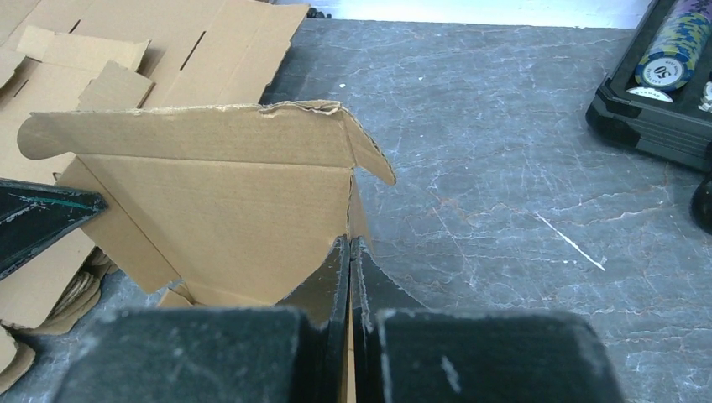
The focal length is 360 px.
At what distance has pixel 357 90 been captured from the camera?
17.75 inches

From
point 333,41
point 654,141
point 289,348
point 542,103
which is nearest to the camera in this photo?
point 289,348

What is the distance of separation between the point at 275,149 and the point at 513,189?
255 mm

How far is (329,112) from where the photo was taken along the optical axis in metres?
0.135

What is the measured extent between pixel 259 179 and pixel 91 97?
33.6 centimetres

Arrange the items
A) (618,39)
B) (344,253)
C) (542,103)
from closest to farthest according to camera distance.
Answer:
(344,253) < (542,103) < (618,39)

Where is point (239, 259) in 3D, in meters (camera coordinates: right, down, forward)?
(-0.076, 0.038, 0.239)

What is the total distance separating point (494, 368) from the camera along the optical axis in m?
0.030

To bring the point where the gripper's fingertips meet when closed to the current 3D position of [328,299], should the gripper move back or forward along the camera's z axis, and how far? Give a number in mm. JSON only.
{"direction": "back", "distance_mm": 67}

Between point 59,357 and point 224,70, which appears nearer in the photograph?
point 59,357

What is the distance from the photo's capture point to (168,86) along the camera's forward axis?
16.30 inches

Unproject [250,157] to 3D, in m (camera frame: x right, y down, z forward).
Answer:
(-0.048, -0.021, 0.167)

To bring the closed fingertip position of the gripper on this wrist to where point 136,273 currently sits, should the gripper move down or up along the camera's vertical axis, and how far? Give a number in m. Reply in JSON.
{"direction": "down", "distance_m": 0.037}

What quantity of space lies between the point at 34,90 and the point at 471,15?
0.594 meters

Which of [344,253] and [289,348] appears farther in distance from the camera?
[344,253]

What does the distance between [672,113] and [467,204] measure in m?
0.170

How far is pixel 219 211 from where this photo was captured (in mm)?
207

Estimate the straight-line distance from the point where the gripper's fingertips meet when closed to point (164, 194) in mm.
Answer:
132

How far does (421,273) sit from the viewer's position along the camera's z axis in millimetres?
305

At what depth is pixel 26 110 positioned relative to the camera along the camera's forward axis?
1.518ft

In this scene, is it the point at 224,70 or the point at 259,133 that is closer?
the point at 259,133

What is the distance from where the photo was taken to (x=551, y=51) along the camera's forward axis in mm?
433

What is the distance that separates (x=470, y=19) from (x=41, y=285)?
0.576 metres

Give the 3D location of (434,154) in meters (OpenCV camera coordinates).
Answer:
(0.083, -0.049, 0.374)

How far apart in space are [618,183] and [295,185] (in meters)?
0.304

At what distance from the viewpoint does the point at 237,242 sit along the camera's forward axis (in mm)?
224

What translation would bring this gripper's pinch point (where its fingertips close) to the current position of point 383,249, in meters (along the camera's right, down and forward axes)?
(0.027, 0.025, 0.173)
